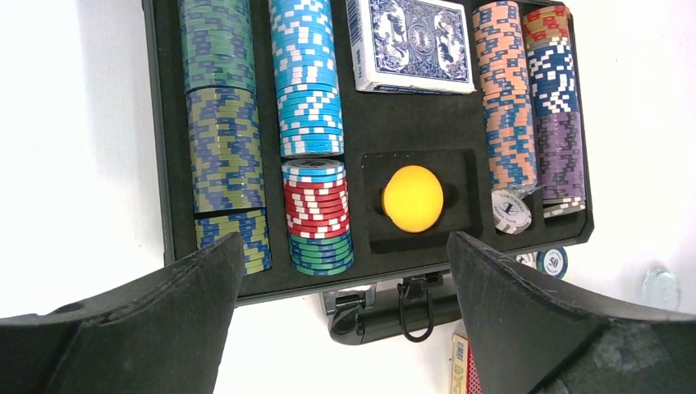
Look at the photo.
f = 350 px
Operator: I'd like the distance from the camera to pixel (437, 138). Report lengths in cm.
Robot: Roughly 25.2 cm.
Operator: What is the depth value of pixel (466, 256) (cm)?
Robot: 12.7 cm from the camera.
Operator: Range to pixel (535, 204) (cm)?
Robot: Looks like 28.2 cm.
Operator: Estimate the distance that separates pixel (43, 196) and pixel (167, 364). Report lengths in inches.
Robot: My estimate is 7.7 in.
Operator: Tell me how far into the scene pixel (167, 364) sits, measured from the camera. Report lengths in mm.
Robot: That's 86 mm.
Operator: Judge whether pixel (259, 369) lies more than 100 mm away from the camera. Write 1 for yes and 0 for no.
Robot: 1
